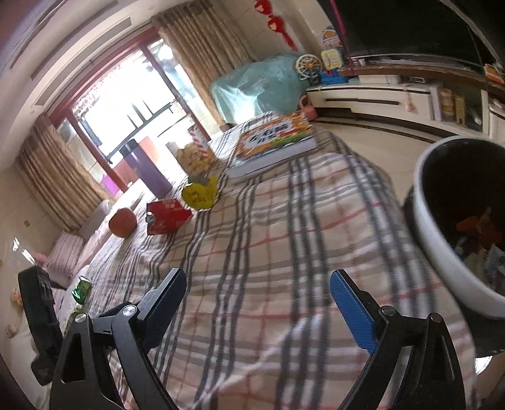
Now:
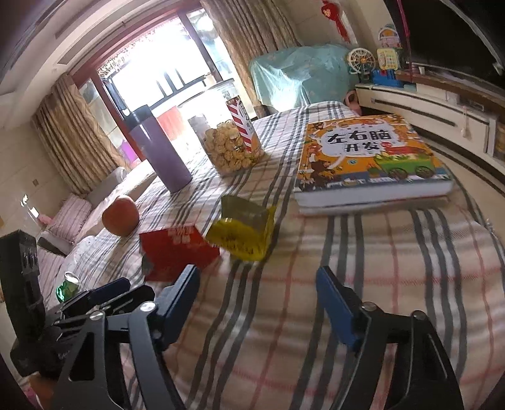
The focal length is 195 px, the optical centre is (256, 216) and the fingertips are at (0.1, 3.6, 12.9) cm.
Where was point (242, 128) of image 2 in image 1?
[200, 144]
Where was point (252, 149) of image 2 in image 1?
[208, 157]
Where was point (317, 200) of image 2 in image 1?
[239, 172]
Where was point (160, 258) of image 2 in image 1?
[158, 215]
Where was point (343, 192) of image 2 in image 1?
[250, 164]
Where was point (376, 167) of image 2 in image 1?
[269, 146]
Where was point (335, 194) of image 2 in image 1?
[246, 166]
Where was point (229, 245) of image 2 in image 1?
[193, 198]
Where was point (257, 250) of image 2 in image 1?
[207, 197]
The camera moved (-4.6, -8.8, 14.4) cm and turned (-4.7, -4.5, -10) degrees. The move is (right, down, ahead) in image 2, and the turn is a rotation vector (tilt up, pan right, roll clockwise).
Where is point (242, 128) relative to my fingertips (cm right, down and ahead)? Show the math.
Match in image 1: (200, 144)
Lens distortion: too large to triangulate
Depth ≈ 28.1 cm
Right of the camera ≈ -2.1 cm
Down from the camera ≈ -13.8 cm
From the fingertips = (right, down, depth) − fingertips = (-2.1, -13.8, 28.1) − (0.1, 3.6, 12.9) = (-2.2, -17.4, 15.2) cm
Between the fingers? no
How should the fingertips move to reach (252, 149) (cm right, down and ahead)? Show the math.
Match in image 1: (208, 157)
Lens distortion: too large to triangulate
Depth ≈ 30.4 cm
Right of the camera ≈ -0.7 cm
Down from the camera ≈ -10.8 cm
From the fingertips = (right, down, depth) − fingertips = (-0.7, -10.8, 30.4) − (0.1, 3.6, 12.9) = (-0.8, -14.4, 17.5) cm
Between the fingers? no
